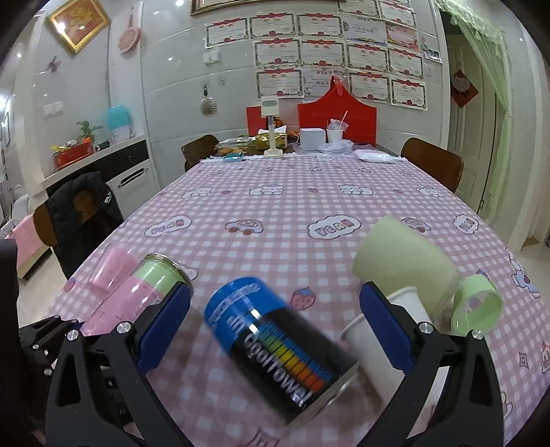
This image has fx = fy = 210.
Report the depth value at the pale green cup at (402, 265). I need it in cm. Approx. 16.2 centimeters
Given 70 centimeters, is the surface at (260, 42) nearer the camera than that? No
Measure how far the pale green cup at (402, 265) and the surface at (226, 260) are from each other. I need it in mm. Approx. 215 millimeters
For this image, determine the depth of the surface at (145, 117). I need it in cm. Approx. 116.7 centimeters
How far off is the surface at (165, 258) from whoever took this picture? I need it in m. Approx. 0.184 meters
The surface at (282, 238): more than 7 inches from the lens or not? Yes
